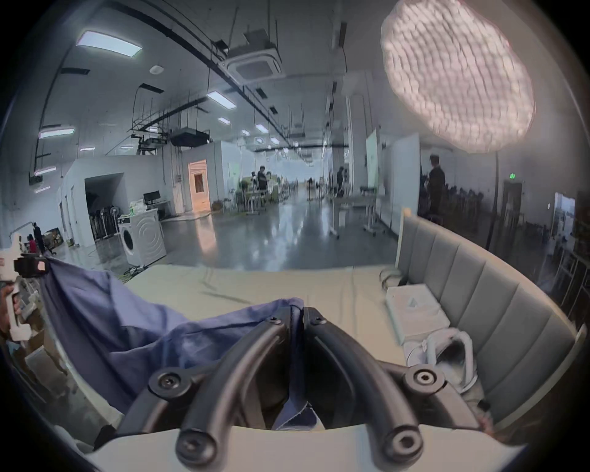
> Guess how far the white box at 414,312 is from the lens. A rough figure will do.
0.5 metres
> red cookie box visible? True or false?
False
